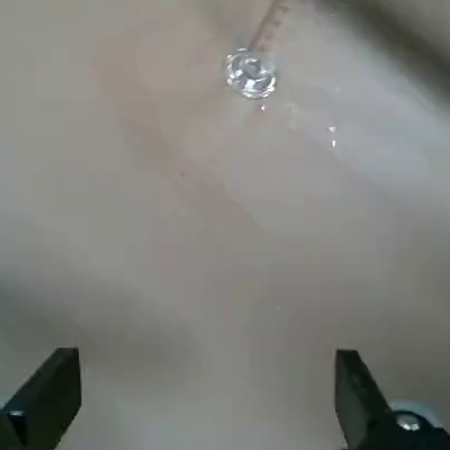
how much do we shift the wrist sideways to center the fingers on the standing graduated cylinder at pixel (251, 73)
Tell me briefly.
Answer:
Around 2.1 centimetres right.
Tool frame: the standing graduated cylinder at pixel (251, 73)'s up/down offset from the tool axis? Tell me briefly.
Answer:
I'd say 16.0 centimetres up.
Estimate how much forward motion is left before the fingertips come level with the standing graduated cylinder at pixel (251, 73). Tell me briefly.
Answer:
Looks like 33.0 centimetres.
